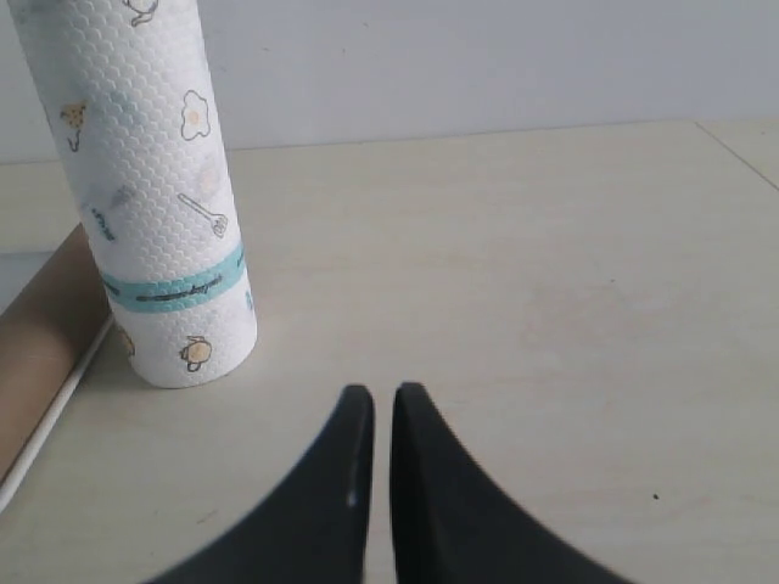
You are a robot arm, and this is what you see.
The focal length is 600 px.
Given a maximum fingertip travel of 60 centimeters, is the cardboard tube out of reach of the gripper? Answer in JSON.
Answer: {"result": false}
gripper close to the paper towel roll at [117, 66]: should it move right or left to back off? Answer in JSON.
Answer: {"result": "right"}
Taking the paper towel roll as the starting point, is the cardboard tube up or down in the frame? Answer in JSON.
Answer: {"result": "down"}
